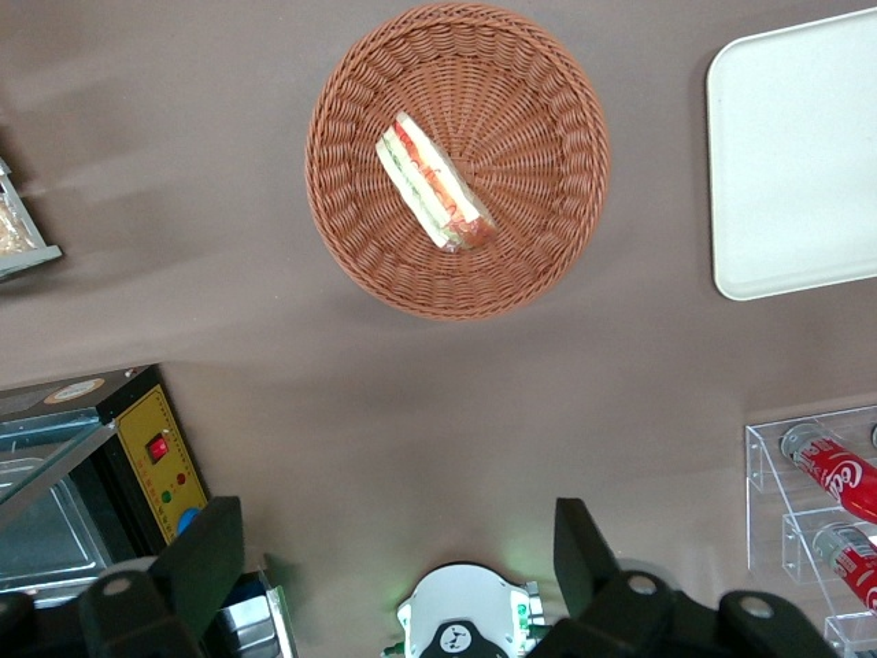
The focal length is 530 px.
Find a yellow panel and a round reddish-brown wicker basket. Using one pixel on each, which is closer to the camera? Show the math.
Yellow panel: at (158, 459), depth ≈ 61.1 cm
Round reddish-brown wicker basket: at (548, 261), depth ≈ 54.9 cm
Comparison: 54.9 < 61.1
Closer: round reddish-brown wicker basket
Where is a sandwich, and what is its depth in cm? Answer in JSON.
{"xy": [436, 184], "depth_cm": 47.3}
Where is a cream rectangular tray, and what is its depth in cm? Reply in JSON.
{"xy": [795, 152], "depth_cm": 54.6}
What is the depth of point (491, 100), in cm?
52.5
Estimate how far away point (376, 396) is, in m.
0.66
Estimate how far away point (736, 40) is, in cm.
50.8
